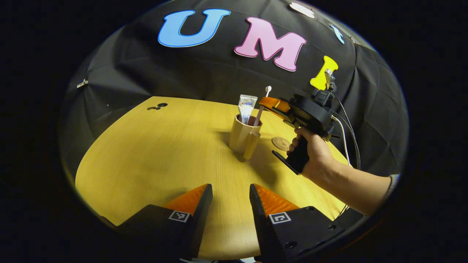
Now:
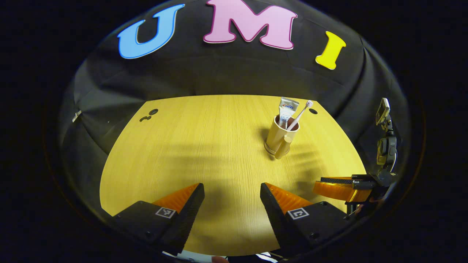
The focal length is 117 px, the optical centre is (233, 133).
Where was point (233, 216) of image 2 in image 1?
hidden
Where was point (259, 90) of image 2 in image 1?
hidden
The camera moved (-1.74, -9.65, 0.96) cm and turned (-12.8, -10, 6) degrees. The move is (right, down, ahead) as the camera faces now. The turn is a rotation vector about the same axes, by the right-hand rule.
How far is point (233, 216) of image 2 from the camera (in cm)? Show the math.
Same point in image 1: hidden, so can't triangulate
Depth by eye ≈ 20.0 cm
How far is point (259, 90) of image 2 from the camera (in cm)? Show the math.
Same point in image 1: hidden, so can't triangulate
Depth by eye ≈ 54.5 cm
